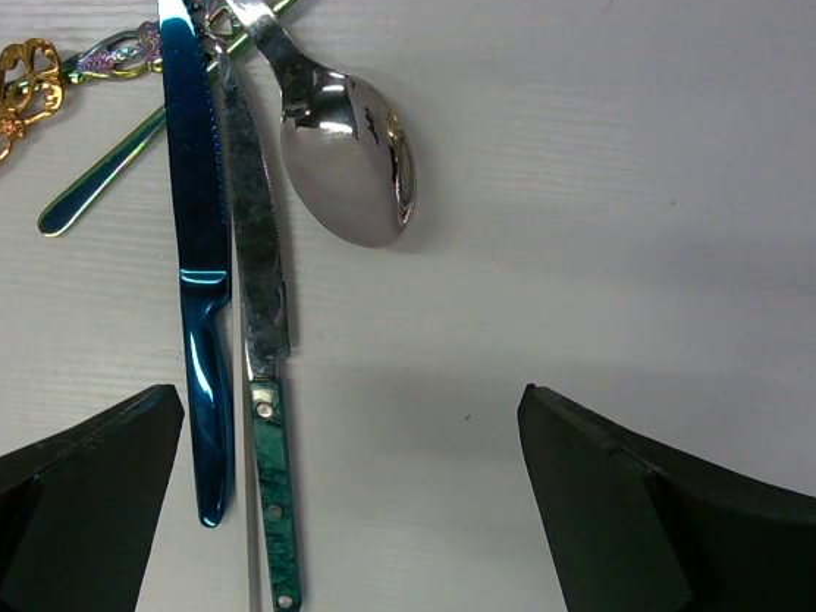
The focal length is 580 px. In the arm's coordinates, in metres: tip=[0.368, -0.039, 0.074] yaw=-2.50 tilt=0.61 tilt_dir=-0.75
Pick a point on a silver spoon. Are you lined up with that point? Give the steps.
Silver spoon: pixel (345, 147)
Going straight down, the gripper lands at: (372, 323)
Error right in the picture: about -0.006 m
Error up in the picture: about 0.063 m
Picture right, in the arm's axes = (cos(yaw), sin(yaw)) = (cos(-2.50), sin(-2.50)) = (-0.801, -0.598)
Picture up, in the arm's axes = (-sin(yaw), cos(yaw)) = (0.598, -0.801)
Move = error right * picture right + error up * picture up = -0.006 * (-0.801, -0.598) + 0.063 * (0.598, -0.801) = (0.042, -0.047) m
New position = tip + move = (0.368, -0.039) + (0.042, -0.047) = (0.410, -0.086) m
Distance to move = sqrt(0.042^2 + (-0.047)^2) = 0.063 m
Lined up (within 0.02 m)? 0.063 >= 0.02, so no
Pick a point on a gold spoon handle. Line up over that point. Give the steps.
Gold spoon handle: pixel (33, 96)
Going straight down, the gripper lands at: (372, 323)
Error right in the picture: about -0.124 m
Error up in the picture: about 0.084 m
Picture right, in the arm's axes = (cos(yaw), sin(yaw)) = (cos(-2.50), sin(-2.50)) = (-0.801, -0.598)
Picture up, in the arm's axes = (-sin(yaw), cos(yaw)) = (0.598, -0.801)
Move = error right * picture right + error up * picture up = -0.124 * (-0.801, -0.598) + 0.084 * (0.598, -0.801) = (0.150, 0.007) m
New position = tip + move = (0.368, -0.039) + (0.150, 0.007) = (0.518, -0.032) m
Distance to move = sqrt(0.150^2 + 0.007^2) = 0.150 m
Lined up already (within 0.02 m)? 0.150 >= 0.02, so no
